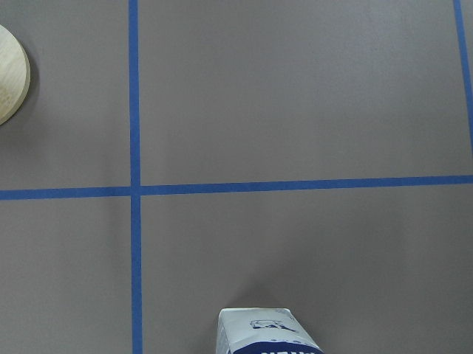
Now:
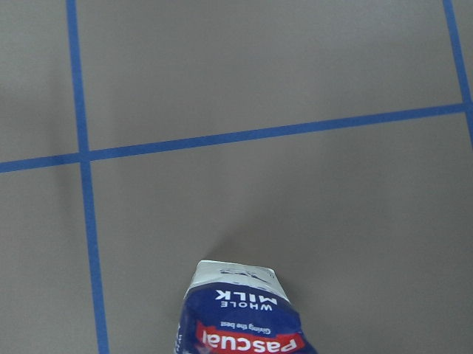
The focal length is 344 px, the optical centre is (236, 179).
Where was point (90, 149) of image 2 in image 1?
[141, 184]
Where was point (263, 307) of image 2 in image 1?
out of view
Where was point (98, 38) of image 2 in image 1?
[158, 80]
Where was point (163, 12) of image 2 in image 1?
[220, 64]
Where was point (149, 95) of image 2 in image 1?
[201, 139]
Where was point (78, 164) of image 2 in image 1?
[129, 197]
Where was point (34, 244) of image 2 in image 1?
[79, 270]
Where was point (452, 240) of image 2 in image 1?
[456, 296]
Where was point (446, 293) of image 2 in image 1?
[448, 343]
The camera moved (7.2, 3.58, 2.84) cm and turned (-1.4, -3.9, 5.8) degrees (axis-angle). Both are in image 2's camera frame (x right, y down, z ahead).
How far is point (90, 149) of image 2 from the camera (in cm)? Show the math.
Match in image 1: (141, 184)
Lens distortion: small
With the camera's turn undone = (141, 184) rotated by (1.4, 3.9, -5.8) degrees = (166, 184)
Shift in x = 166 - 90 = 76 px
Pixels from centre = 166 - 236 = -70 px
Depth = (focal length * move right - pixels from centre * move ahead) / shift = (344 * 7.2 - (-70) * 2.84) / 76 = (2476.8 - (-198.8)) / 76 = 2675.6 / 76 = 35.2 cm
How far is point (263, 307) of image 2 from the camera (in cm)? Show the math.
Match in image 1: out of view, so can't triangulate
Estimated depth ~ 20.5 cm
